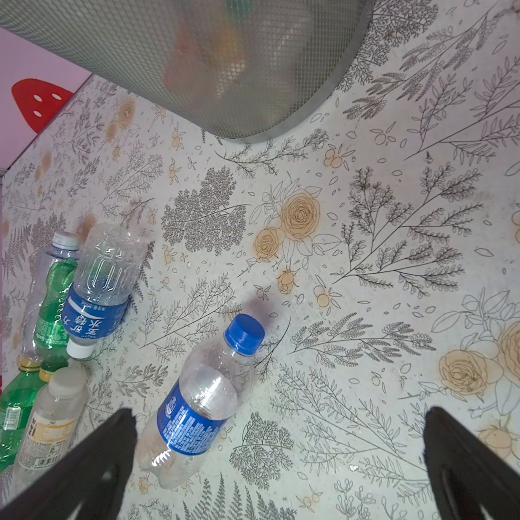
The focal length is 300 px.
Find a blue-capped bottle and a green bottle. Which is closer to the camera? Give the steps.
Blue-capped bottle: at (213, 386), depth ≈ 23.5 cm
Green bottle: at (19, 393), depth ≈ 44.9 cm
Depths: 23.5 < 44.9
Closer to the camera: blue-capped bottle
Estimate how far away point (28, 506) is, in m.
0.06
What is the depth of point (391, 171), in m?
0.22
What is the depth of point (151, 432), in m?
0.26
